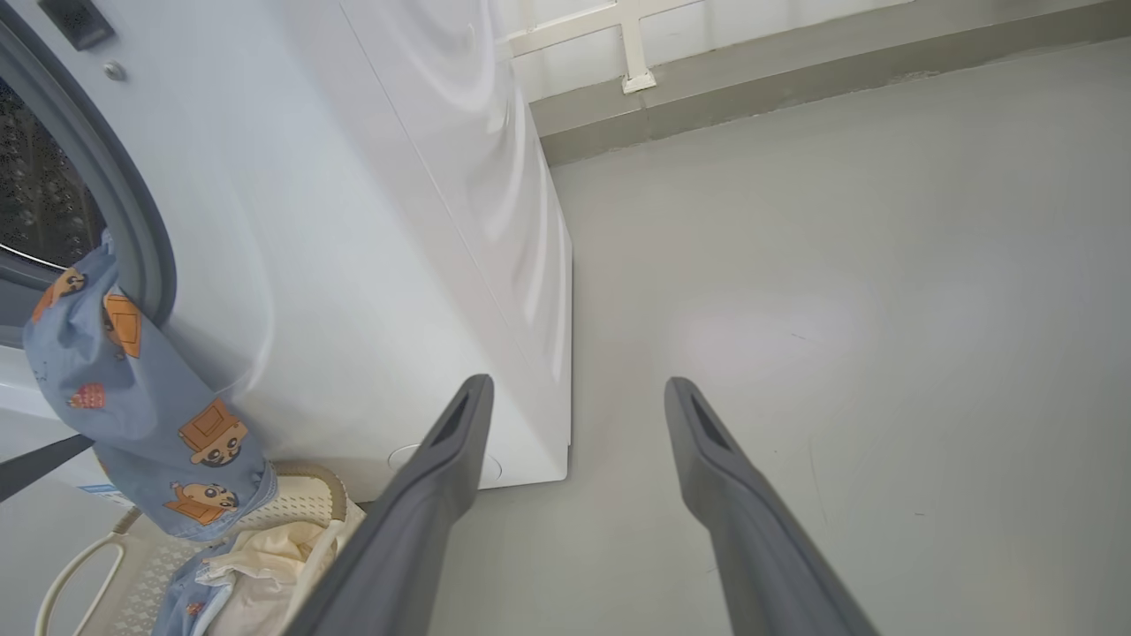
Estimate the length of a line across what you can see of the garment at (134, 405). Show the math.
Physical size ≈ 7.7 cm
Edges: (90, 438), (188, 366)
Size in pixels = √((188 - 90)² + (438 - 366)²) = 122 px
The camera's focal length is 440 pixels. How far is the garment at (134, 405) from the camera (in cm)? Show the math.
Distance = focal length · physical size / size in pixels = 440 · 7.7 / 122 = 27.8 cm
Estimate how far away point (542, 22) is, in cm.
90.5
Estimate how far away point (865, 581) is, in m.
0.32
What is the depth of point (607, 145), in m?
0.92
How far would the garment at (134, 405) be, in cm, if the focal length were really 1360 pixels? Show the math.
Distance = focal length · physical size / size in pixels = 1360 · 7.7 / 122 = 85.8 cm
